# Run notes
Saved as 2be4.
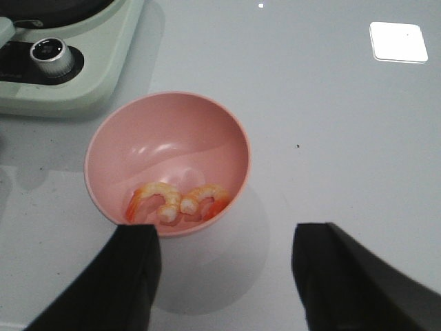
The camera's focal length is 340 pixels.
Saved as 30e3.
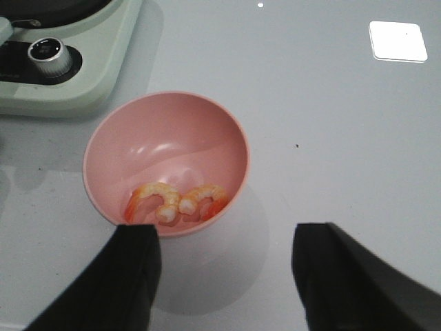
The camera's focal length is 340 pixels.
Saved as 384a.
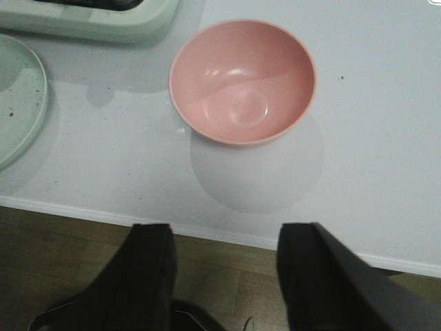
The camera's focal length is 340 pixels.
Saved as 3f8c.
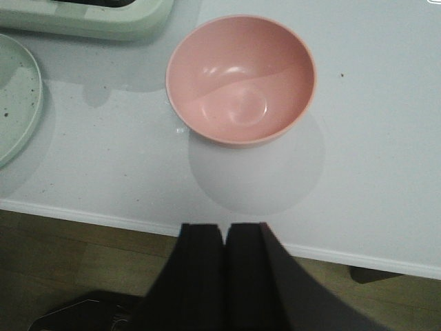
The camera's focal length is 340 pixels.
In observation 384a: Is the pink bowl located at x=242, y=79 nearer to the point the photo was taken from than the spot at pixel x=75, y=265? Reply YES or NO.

YES.

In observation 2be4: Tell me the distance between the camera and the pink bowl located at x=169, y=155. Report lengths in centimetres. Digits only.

33.2

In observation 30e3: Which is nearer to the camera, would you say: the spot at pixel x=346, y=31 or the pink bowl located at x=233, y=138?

pink bowl located at x=233, y=138

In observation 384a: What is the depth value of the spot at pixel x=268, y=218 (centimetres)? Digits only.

31.3

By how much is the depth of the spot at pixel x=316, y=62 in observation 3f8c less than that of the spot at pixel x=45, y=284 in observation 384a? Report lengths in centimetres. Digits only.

67.6

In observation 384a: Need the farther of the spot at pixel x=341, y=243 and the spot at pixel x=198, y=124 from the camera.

spot at pixel x=198, y=124

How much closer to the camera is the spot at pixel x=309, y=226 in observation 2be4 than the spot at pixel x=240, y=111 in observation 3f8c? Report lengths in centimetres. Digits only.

23.9

